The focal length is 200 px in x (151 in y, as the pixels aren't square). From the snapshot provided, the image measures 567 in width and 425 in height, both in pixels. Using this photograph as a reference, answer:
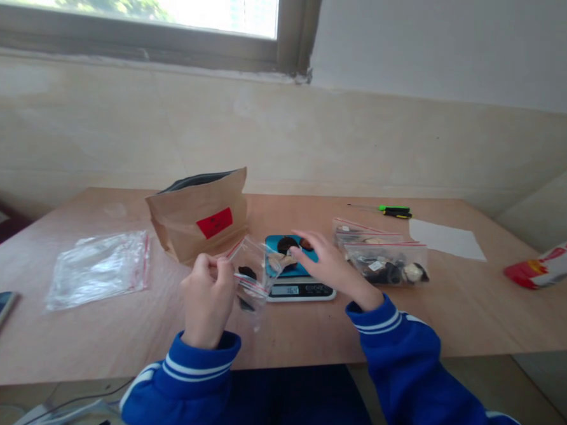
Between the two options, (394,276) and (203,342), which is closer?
(203,342)

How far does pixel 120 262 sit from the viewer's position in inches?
15.71

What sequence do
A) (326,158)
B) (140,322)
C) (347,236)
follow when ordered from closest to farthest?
(140,322)
(347,236)
(326,158)

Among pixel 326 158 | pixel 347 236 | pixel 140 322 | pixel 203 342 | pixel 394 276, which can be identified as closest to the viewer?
pixel 203 342

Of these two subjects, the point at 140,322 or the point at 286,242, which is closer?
the point at 140,322

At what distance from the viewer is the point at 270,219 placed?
0.536 metres

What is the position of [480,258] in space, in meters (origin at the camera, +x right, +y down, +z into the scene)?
(0.473, 0.147, 0.467)

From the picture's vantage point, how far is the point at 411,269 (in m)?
0.375

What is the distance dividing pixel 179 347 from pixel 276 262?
0.646 ft

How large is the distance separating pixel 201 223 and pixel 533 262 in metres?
0.648

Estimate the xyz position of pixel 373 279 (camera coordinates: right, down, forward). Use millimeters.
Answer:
(169, 166, 374)

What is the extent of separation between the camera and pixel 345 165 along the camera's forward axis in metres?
0.567

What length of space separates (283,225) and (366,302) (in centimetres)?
30.6

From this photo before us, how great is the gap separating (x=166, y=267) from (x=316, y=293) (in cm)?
29.8

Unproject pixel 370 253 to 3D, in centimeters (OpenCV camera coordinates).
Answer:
(18.4, 11.3, 41.9)

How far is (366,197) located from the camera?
2.145 ft

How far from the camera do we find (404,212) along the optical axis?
1.971 feet

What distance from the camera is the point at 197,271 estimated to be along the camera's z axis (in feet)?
0.826

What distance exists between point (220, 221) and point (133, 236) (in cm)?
21.6

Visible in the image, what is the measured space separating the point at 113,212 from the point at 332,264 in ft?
1.812

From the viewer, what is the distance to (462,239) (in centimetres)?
51.6

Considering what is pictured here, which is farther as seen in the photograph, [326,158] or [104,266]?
[326,158]

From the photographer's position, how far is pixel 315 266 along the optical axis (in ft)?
0.938
